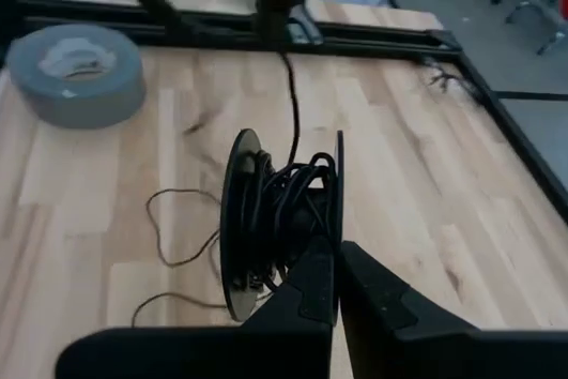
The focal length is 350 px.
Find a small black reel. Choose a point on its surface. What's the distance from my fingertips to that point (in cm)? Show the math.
Where the fingertips would meet: pixel (336, 253), depth ≈ 10.9 cm
Small black reel: pixel (278, 212), depth ≈ 12.2 cm
Ahead = object depth - fingertip depth = 12.2 - 10.9 = 1.3 cm
Right of the fingertips ≈ -1.9 cm
Down from the fingertips ≈ -1.2 cm
Total distance = √(ahead² + right² + down²) = √(1.3² + (-1.9)² + (-1.2)²) = 2.6 cm
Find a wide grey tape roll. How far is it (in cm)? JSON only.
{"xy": [74, 64], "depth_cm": 42.5}
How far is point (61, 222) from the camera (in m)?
0.337
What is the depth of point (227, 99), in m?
0.484
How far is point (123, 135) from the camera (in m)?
0.412
